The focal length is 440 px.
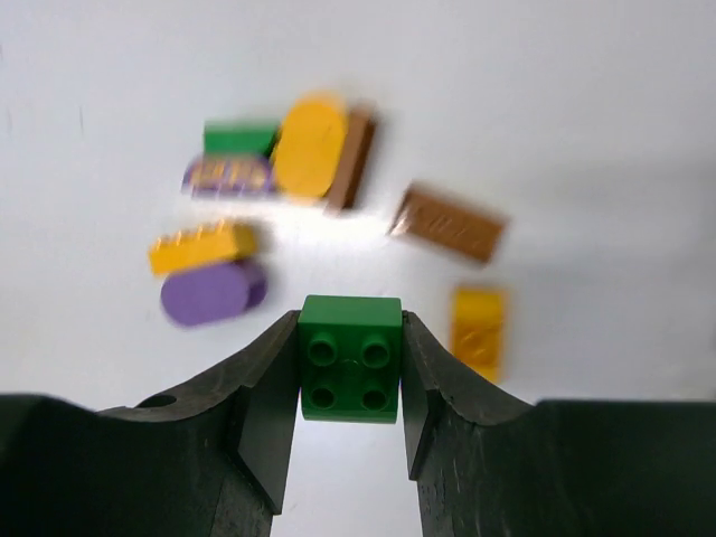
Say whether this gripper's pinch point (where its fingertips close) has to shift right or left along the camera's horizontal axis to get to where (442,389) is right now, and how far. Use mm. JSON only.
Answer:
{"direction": "right", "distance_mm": 20}

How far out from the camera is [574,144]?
10.20 inches

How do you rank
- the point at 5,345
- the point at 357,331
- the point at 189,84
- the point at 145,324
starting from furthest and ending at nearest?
the point at 5,345
the point at 145,324
the point at 189,84
the point at 357,331

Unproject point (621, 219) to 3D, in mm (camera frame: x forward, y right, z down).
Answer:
(259, 150, -27)

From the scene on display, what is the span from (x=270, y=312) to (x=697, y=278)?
267 millimetres

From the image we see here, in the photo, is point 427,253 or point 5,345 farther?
point 5,345

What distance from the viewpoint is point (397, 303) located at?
0.144 metres

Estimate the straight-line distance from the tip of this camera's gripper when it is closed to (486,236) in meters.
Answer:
0.146

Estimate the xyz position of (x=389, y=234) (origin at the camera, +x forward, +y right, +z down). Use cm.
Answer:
(28.5, 1.4, -2.0)

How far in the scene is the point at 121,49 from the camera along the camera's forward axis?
305 mm

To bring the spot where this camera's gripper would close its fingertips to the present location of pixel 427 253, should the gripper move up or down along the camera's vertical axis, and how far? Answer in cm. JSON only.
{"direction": "up", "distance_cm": 2.7}

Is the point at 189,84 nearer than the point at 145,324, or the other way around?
the point at 189,84

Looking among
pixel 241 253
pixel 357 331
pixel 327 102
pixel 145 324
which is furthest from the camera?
pixel 145 324

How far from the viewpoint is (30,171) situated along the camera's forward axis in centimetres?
32.9

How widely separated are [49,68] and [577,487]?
0.410 m

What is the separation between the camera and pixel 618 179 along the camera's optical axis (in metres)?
0.257

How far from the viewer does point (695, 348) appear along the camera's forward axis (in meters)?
0.259

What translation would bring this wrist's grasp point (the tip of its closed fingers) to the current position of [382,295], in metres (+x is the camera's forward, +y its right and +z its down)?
(0.141, 0.015, 0.001)

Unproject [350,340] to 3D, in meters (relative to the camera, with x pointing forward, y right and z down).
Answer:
(0.130, -0.005, 0.022)

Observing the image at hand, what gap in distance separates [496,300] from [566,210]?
0.227 ft

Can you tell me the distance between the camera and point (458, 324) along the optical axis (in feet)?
0.864

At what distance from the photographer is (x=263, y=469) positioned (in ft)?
0.304

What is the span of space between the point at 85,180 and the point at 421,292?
258mm

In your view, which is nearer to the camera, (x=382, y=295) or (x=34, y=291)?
(x=382, y=295)

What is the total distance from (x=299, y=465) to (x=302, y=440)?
0.067 ft

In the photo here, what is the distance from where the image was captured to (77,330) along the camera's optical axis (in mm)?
336

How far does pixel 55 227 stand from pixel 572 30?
0.381 meters
